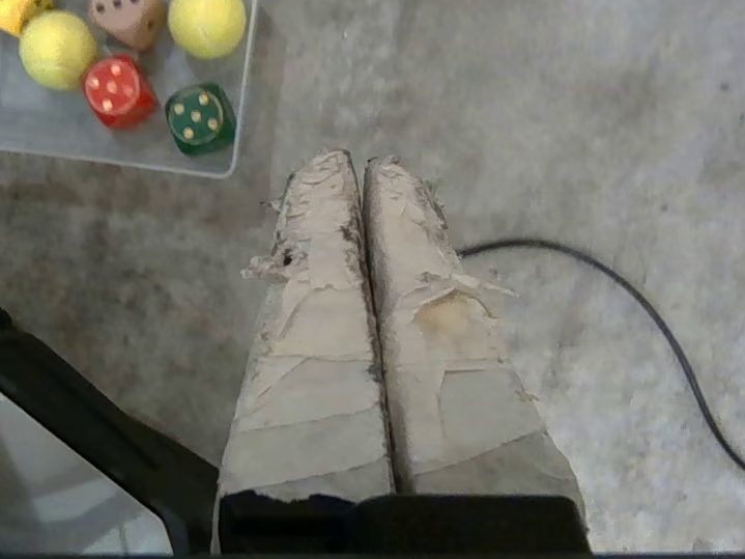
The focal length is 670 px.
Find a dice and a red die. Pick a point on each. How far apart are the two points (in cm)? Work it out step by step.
Dice: pixel (125, 8), depth ≈ 56.0 cm
Red die: pixel (116, 86), depth ≈ 56.0 cm
Offset in the image plane ≈ 6.6 cm
Depth offset = 56.0 - 56.0 = 0.0 cm
Straight-line distance = √(offset in the image plane² + depth offset²) = √(6.6² + 0.0²) = 6.6 cm
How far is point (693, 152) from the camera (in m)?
0.59
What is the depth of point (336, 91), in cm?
60.1
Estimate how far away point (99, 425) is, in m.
0.40
